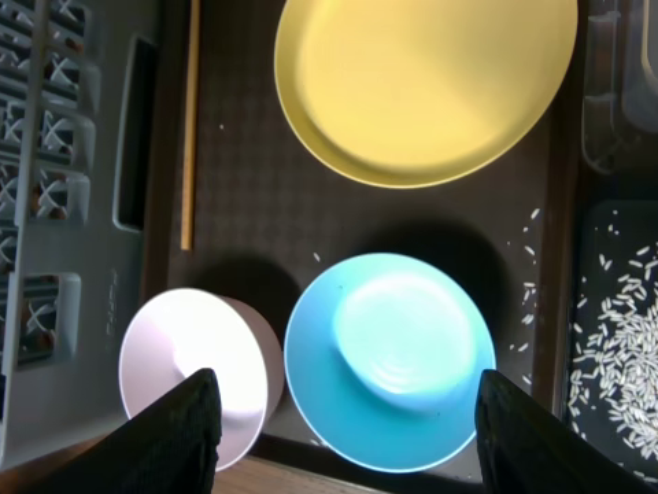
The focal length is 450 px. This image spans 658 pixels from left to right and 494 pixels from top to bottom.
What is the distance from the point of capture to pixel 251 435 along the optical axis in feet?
0.944

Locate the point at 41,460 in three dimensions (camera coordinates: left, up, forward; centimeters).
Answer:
(25.8, -19.2, 40.5)

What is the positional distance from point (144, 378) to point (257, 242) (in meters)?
0.127

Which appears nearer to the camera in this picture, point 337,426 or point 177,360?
point 337,426

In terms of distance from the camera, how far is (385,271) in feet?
0.901

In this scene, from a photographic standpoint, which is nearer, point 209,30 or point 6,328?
point 6,328

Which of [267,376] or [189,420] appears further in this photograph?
[267,376]

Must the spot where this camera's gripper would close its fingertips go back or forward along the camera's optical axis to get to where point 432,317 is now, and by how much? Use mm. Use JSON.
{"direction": "forward", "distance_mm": 180}

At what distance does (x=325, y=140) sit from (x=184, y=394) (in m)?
0.245

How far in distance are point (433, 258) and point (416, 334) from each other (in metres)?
0.049

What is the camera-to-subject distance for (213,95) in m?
0.344

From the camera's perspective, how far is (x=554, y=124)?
0.253 meters

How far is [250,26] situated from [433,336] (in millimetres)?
260

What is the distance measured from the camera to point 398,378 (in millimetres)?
283

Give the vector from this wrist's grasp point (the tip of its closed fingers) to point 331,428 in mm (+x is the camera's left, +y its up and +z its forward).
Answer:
(1, -73, 169)

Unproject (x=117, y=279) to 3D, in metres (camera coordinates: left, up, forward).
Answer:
(0.163, -0.025, 0.347)

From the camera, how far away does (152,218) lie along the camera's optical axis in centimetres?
35.8

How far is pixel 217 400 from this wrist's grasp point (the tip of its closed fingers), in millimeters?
26

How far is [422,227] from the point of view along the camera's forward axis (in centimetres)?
28.2

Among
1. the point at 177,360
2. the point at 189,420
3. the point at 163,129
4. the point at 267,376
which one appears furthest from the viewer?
the point at 163,129

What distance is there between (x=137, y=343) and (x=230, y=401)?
0.078 metres

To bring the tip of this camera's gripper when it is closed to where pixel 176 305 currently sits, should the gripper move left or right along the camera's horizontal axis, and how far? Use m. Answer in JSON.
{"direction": "left", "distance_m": 0.107}

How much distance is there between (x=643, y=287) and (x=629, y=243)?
25 millimetres

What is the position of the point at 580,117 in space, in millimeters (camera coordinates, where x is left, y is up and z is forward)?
(-144, 74, 247)

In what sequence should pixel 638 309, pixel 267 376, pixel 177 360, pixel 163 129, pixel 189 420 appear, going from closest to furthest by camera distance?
pixel 189 420
pixel 638 309
pixel 267 376
pixel 177 360
pixel 163 129

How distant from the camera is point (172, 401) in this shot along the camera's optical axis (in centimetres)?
7.7

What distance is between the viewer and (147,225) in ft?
1.176
